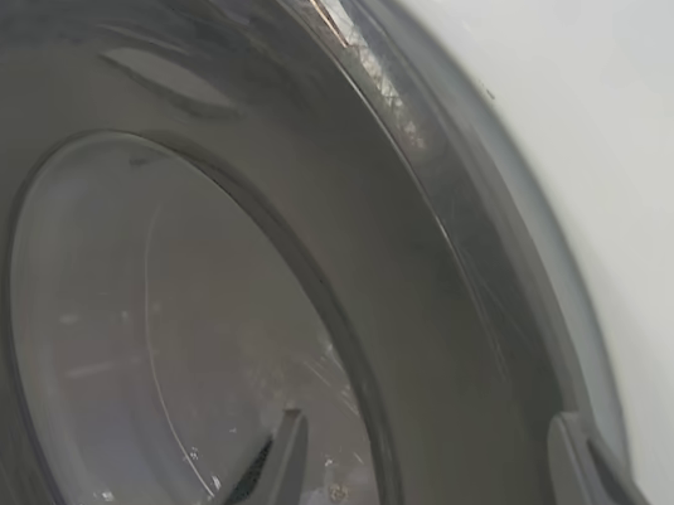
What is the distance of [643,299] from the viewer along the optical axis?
0.160m

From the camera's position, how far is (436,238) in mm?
155

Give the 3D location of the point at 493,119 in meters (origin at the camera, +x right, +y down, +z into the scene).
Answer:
(0.044, -0.037, 0.182)

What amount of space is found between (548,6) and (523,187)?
0.045 meters

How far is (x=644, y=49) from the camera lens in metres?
0.154

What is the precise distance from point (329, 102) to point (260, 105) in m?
0.030

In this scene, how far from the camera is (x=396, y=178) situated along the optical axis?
16.0 cm

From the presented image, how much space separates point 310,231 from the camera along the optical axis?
191mm

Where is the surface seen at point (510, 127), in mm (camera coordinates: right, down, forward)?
(49, -35, 180)

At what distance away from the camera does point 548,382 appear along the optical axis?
0.143 metres

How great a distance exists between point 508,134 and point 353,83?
0.157 ft

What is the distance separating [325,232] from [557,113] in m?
0.071

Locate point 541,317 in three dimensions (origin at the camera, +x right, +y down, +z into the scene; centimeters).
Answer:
(4.9, 1.5, 14.5)

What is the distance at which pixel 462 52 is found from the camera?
0.186m

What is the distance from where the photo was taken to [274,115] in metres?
0.189

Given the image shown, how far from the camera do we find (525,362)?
0.144 metres
